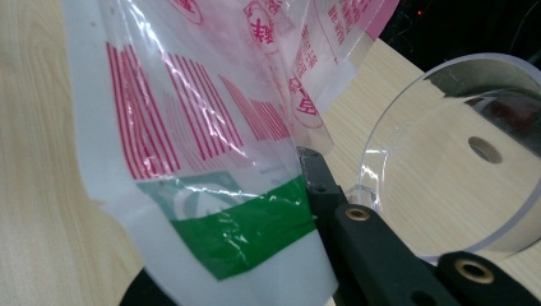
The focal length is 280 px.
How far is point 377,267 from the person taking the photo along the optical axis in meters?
0.056

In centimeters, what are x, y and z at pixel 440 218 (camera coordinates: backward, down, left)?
(-28.4, 6.8, -17.6)

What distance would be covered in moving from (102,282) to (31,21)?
0.325 meters

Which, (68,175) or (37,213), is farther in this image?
(68,175)

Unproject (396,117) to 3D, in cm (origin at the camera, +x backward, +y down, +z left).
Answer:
(-13.7, -1.7, -6.2)

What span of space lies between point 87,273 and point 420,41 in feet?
6.844

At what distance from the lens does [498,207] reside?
31.8 cm

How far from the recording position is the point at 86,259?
183 mm

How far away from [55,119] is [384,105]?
0.386 metres

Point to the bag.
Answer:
(223,223)

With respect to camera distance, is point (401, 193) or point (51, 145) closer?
point (51, 145)

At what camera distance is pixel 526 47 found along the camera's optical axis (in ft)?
4.524

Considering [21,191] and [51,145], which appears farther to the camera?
[51,145]

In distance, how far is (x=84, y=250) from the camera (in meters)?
0.186

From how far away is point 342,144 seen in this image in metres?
0.318

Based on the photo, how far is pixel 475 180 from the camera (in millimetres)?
338

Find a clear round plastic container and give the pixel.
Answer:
[459,158]

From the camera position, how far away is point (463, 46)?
5.719 feet

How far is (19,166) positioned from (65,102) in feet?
0.248
